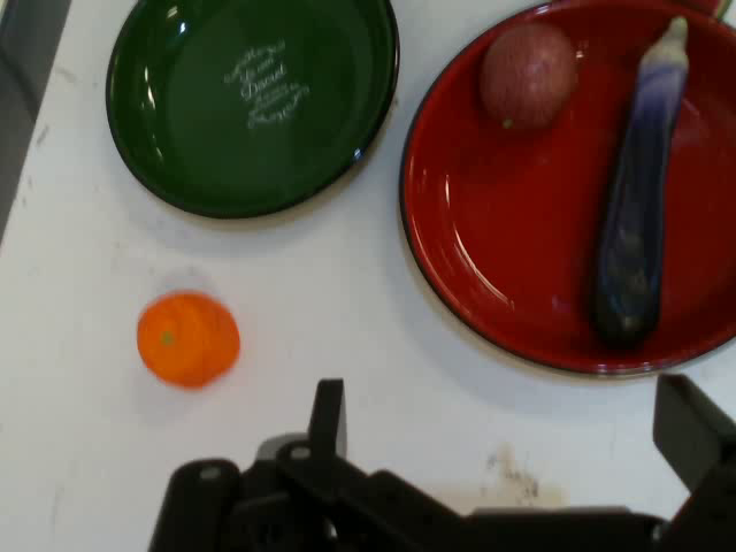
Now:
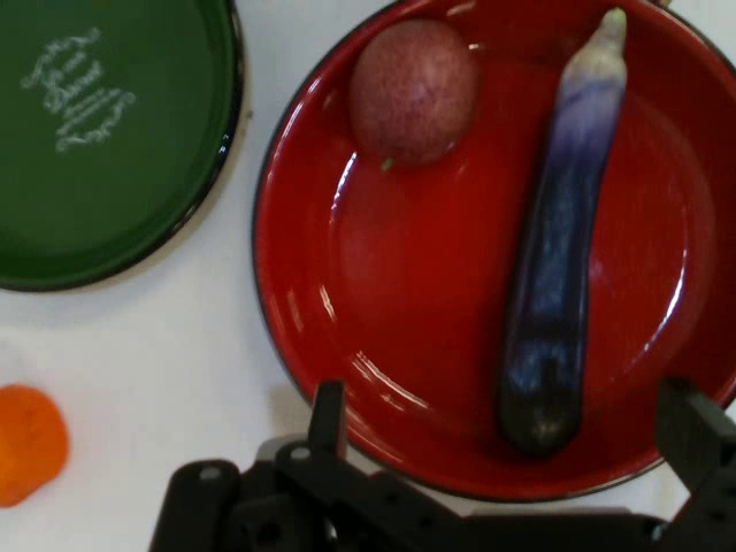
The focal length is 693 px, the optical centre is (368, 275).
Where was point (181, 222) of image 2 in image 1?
[344, 169]
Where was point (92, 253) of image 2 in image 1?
[272, 196]
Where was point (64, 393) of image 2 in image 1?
[238, 306]
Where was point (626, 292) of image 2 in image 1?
[692, 228]
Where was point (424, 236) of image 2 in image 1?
[530, 187]
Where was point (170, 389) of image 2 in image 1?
[323, 303]
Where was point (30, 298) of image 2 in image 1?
[216, 234]
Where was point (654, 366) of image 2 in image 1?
[716, 283]
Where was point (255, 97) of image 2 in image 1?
[400, 89]
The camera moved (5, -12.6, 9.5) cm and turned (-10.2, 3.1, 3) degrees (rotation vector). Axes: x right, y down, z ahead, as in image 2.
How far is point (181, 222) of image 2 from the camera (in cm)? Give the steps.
Match in image 1: (344, 169)
Lens distortion: small
With the camera's turn undone = (344, 169) rotated by (10.2, -3.1, -3) degrees = (295, 40)
Disparity in y = 40 − 222 = -182 px
Pixels from centre = 40 − 275 = -235 px
Depth = (focal length × move down − pixels from centre × move ahead) ÷ disparity = (693 × (-12.6) − (-235) × 9.5) ÷ (-182) = (-8731.8 − (-2232.5)) ÷ (-182) = -6499.3 ÷ (-182) = 35.7 cm
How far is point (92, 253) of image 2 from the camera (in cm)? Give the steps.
Match in image 1: (272, 196)
Lens distortion: small
With the camera's turn undone = (272, 196) rotated by (10.2, -3.1, -3) degrees = (222, 72)
Disparity in y = 72 − 253 = -181 px
Pixels from centre = 72 − 275 = -203 px
Depth = (focal length × move down − pixels from centre × move ahead) ÷ disparity = (693 × (-12.6) − (-203) × 9.5) ÷ (-181) = (-8731.8 − (-1928.5)) ÷ (-181) = -6803.3 ÷ (-181) = 37.6 cm
